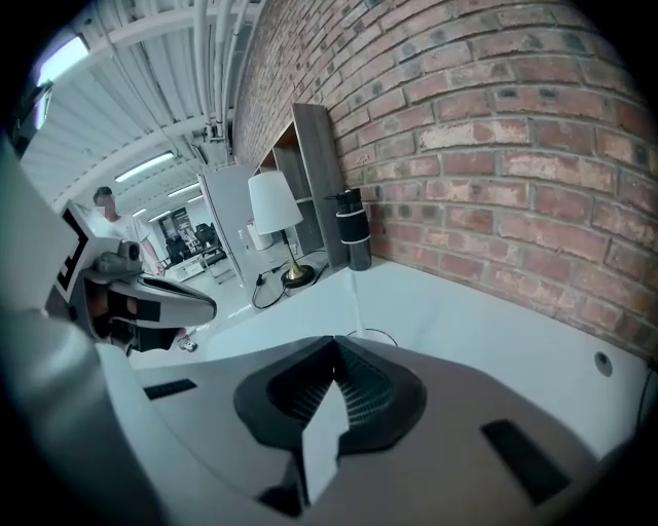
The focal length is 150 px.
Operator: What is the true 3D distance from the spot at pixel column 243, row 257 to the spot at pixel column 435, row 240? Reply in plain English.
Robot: Roughly 112.9cm.
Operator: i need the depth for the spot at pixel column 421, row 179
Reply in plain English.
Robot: I'd say 31.5cm.
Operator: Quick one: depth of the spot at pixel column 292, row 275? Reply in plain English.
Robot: It's 55.2cm away.
